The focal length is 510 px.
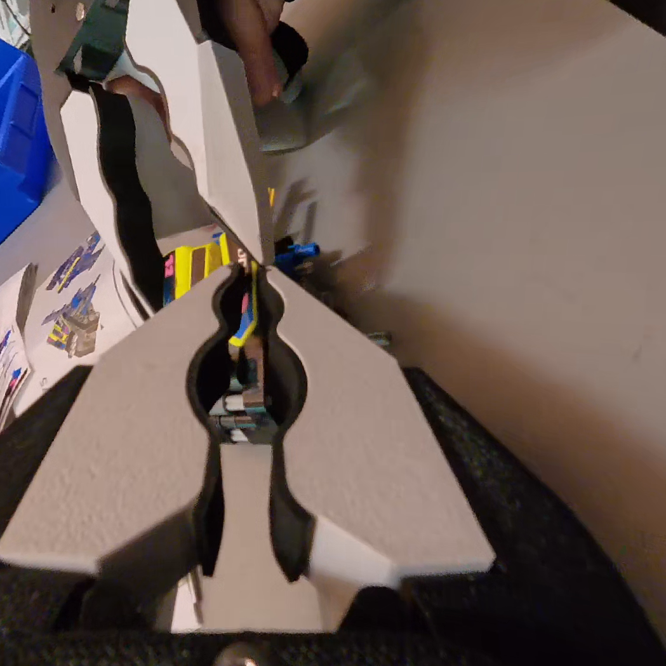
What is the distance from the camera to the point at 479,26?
214 millimetres

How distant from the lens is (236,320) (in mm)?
126

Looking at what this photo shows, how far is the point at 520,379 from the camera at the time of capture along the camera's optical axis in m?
0.15

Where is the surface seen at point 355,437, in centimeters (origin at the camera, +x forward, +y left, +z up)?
(8.4, -0.2, -1.7)

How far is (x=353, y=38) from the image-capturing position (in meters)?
0.26

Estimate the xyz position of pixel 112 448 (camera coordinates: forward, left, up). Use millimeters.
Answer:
(75, 35, -18)

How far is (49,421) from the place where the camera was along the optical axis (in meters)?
0.08

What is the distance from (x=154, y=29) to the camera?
14.9 centimetres

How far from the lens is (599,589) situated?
0.225 ft

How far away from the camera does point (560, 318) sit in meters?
0.15

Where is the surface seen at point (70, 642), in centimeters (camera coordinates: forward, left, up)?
(4.9, 2.8, -3.2)

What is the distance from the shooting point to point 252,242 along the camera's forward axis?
0.14 metres
